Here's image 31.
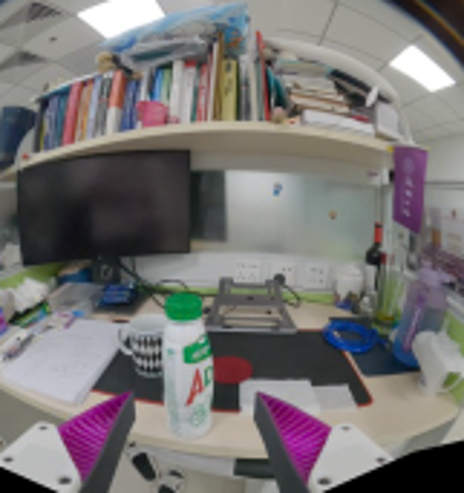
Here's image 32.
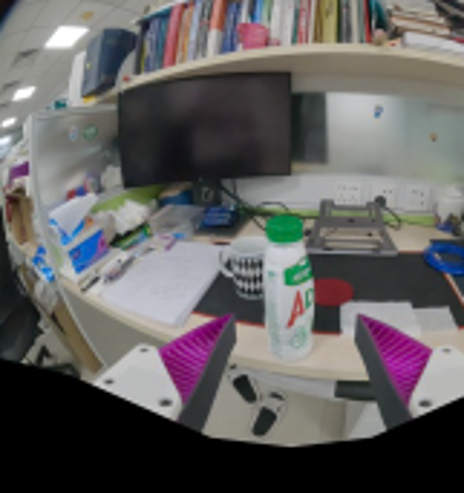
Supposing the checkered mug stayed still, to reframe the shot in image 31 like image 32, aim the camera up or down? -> Down.
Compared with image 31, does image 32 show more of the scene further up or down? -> Down.
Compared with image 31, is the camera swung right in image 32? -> No.
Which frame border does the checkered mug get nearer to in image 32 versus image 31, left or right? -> Right.
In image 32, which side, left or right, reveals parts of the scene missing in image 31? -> Left.
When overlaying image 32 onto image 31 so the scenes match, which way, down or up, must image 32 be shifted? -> Down.
